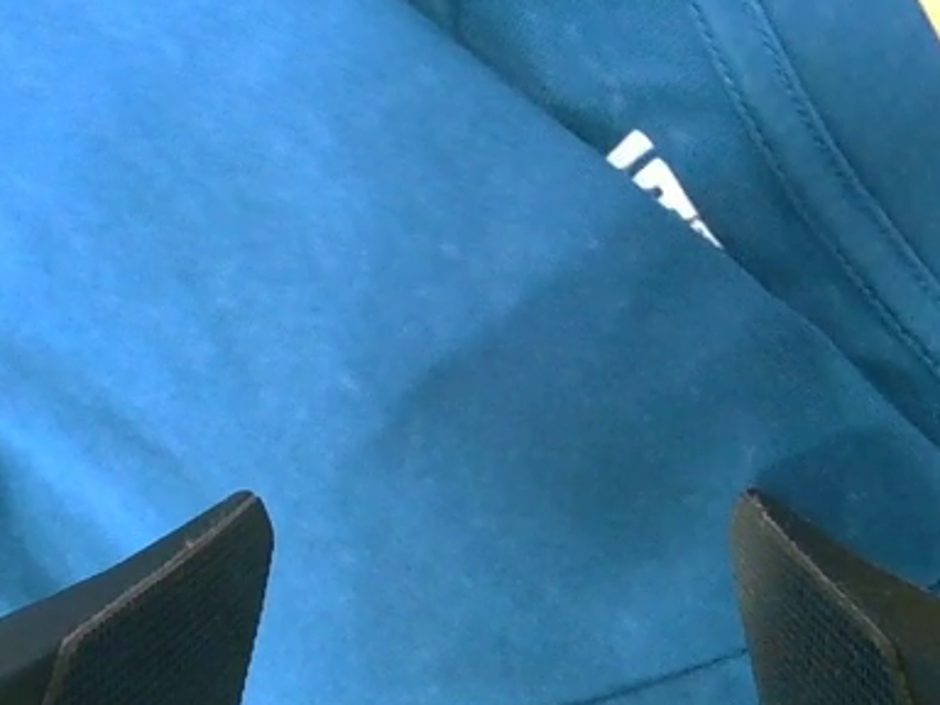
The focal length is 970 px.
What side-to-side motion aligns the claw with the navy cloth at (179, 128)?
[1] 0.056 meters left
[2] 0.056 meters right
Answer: 1
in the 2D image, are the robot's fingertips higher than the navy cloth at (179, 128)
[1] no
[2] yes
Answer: 1
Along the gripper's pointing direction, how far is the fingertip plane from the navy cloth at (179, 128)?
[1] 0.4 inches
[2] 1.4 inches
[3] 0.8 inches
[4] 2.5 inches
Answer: 4
